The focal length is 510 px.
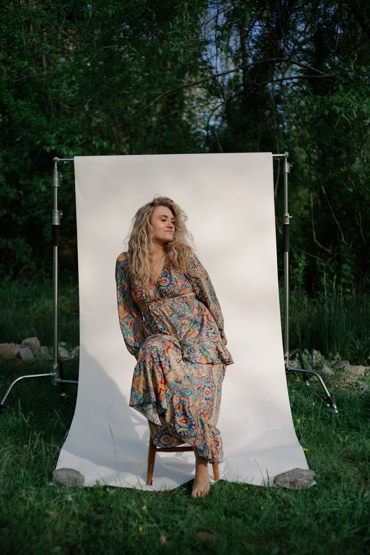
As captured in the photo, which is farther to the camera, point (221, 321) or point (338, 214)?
point (338, 214)

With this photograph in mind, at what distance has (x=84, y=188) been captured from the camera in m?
3.34

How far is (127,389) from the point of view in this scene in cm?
317

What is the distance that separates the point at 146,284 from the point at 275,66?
3.63 m

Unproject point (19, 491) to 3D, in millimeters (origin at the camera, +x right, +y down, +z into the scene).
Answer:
(-691, 891, 2115)

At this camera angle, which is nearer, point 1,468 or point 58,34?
point 1,468

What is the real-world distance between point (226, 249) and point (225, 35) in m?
2.33

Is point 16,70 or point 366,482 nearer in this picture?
point 366,482

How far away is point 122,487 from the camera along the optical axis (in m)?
2.26

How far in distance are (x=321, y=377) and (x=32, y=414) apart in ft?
6.30

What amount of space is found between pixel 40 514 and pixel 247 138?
4213 mm

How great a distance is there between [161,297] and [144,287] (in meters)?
0.10

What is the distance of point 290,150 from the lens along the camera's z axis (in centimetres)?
507

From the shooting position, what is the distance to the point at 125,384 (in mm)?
3189

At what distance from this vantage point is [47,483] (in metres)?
2.22

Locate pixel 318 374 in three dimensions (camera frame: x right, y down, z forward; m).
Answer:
(0.86, 0.62, 3.27)

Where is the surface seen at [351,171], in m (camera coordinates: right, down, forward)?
(1.59, -1.00, 4.83)

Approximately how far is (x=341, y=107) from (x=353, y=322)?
185 cm

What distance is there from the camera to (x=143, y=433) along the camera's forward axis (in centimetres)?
287

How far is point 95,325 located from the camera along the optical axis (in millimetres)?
3330

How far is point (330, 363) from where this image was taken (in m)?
4.00

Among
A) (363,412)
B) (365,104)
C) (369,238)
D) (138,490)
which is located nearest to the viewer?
(138,490)

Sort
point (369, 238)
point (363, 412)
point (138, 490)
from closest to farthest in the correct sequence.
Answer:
point (138, 490) < point (363, 412) < point (369, 238)
